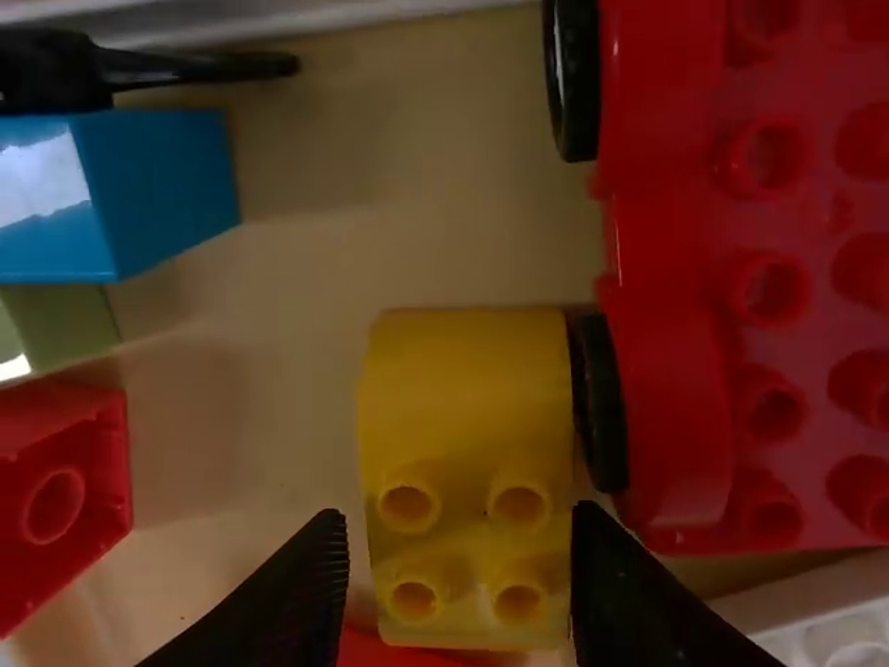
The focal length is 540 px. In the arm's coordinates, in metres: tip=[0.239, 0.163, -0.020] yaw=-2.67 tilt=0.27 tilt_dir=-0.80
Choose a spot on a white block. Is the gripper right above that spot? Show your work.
White block: at (834, 632)
Going straight down, the gripper lands at: (459, 535)
Error right in the image: about 0.063 m
Error up in the image: about -0.014 m
Image right, in the arm's axes = (cos(yaw), sin(yaw)) = (cos(-2.67), sin(-2.67)) = (-0.891, -0.454)
Image up, in the arm's axes = (-sin(yaw), cos(yaw)) = (0.454, -0.891)
Move = error right * image right + error up * image up = 0.063 * (-0.891, -0.454) + (-0.014) * (0.454, -0.891) = (-0.062, -0.016) m
New position = tip + move = (0.239, 0.163) + (-0.062, -0.016) = (0.177, 0.147) m
Length of the move = sqrt((-0.062)^2 + (-0.016)^2) = 0.064 m
Lined up (within 0.02 m)? 0.064 >= 0.02, so no
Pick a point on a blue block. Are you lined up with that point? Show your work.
Blue block: at (159, 189)
Going straight down, the gripper lands at: (459, 535)
Error right in the image: about -0.040 m
Error up in the image: about 0.058 m
Image right, in the arm's axes = (cos(yaw), sin(yaw)) = (cos(-2.67), sin(-2.67)) = (-0.891, -0.454)
Image up, in the arm's axes = (-sin(yaw), cos(yaw)) = (0.454, -0.891)
Move = error right * image right + error up * image up = -0.040 * (-0.891, -0.454) + 0.058 * (0.454, -0.891) = (0.062, -0.034) m
New position = tip + move = (0.239, 0.163) + (0.062, -0.034) = (0.301, 0.129) m
Length of the move = sqrt(0.062^2 + (-0.034)^2) = 0.071 m
Lined up (within 0.02 m)? 0.071 >= 0.02, so no
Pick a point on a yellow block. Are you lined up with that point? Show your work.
Yellow block: at (464, 418)
Going straight down, the gripper lands at: (459, 535)
Error right in the image: about 0.002 m
Error up in the image: about 0.026 m
Image right, in the arm's axes = (cos(yaw), sin(yaw)) = (cos(-2.67), sin(-2.67)) = (-0.891, -0.454)
Image up, in the arm's axes = (-sin(yaw), cos(yaw)) = (0.454, -0.891)
Move = error right * image right + error up * image up = 0.002 * (-0.891, -0.454) + 0.026 * (0.454, -0.891) = (0.010, -0.024) m
New position = tip + move = (0.239, 0.163) + (0.010, -0.024) = (0.249, 0.139) m
Length of the move = sqrt(0.010^2 + (-0.024)^2) = 0.026 m
Lined up (within 0.02 m)? 0.026 >= 0.02, so no
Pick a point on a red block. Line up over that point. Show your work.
Red block: at (54, 502)
Going straight down, the gripper lands at: (459, 535)
Error right in the image: about -0.074 m
Error up in the image: about 0.005 m
Image right, in the arm's axes = (cos(yaw), sin(yaw)) = (cos(-2.67), sin(-2.67)) = (-0.891, -0.454)
Image up, in the arm's axes = (-sin(yaw), cos(yaw)) = (0.454, -0.891)
Move = error right * image right + error up * image up = -0.074 * (-0.891, -0.454) + 0.005 * (0.454, -0.891) = (0.068, 0.029) m
New position = tip + move = (0.239, 0.163) + (0.068, 0.029) = (0.307, 0.192) m
Length of the move = sqrt(0.068^2 + 0.029^2) = 0.074 m
Lined up already (within 0.02 m)? 0.074 >= 0.02, so no
